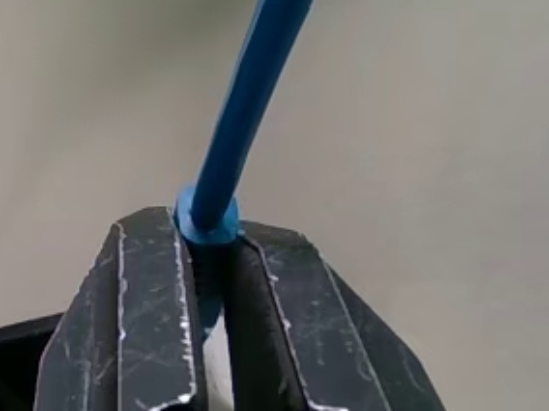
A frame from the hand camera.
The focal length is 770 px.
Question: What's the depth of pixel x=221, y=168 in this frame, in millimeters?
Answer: 87 millimeters

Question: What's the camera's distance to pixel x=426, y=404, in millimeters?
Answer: 68 millimeters

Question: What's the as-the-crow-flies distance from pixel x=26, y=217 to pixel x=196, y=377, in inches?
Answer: 7 inches

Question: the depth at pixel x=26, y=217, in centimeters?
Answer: 22 centimeters

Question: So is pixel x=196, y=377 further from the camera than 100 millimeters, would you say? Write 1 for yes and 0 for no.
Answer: 0

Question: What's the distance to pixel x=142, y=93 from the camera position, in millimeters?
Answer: 209 millimeters

